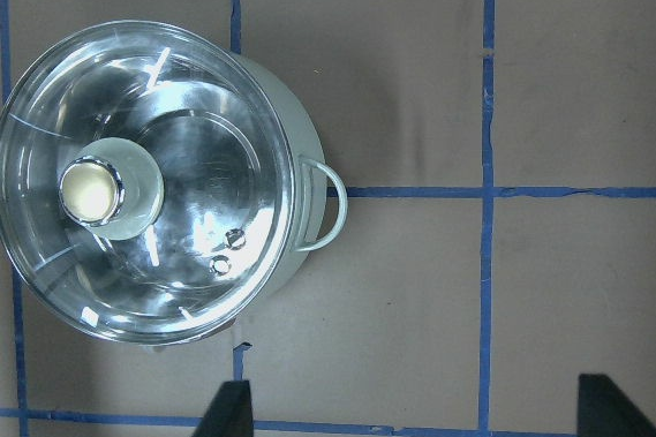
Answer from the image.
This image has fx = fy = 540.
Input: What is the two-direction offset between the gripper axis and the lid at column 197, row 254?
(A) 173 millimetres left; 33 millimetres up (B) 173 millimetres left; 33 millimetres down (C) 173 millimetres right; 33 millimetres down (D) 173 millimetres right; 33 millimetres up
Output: B
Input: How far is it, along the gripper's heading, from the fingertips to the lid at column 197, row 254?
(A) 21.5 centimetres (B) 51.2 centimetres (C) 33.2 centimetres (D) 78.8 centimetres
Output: C
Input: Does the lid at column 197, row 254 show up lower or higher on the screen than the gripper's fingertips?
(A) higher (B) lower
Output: A
